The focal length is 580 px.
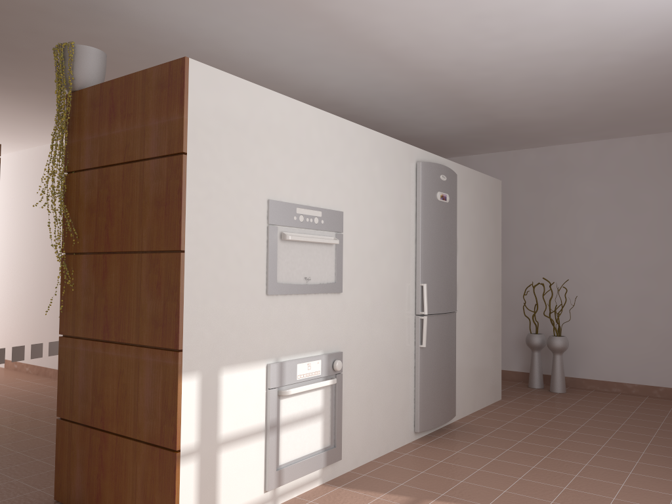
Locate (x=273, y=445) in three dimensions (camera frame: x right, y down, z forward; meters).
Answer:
(-0.29, 0.92, 2.75)

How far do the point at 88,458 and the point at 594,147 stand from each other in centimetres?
533

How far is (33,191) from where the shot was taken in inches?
254

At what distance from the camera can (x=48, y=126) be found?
5.58 metres

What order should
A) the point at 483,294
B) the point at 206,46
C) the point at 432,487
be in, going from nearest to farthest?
the point at 432,487, the point at 206,46, the point at 483,294

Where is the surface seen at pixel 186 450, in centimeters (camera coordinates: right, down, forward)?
(-61, 81, 236)

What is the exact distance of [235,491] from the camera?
2576 mm

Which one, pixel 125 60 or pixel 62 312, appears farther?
pixel 125 60

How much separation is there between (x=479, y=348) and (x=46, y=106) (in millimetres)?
4159

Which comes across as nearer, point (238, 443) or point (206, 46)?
point (238, 443)

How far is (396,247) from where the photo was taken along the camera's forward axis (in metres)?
3.77

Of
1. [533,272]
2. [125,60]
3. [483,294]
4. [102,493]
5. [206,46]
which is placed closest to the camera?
[102,493]

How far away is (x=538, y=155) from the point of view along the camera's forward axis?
6.21 m

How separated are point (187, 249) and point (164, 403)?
64cm

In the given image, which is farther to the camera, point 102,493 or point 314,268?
point 314,268

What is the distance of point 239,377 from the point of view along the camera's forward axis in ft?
8.55

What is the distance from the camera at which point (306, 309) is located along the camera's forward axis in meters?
3.01

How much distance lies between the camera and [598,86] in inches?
166

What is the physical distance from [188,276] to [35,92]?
3053 millimetres

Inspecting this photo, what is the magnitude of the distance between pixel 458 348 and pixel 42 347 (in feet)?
14.5

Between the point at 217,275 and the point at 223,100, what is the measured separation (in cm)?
76

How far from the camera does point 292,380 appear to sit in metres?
2.87

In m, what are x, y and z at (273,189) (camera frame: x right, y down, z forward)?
(-0.30, -0.30, 2.81)
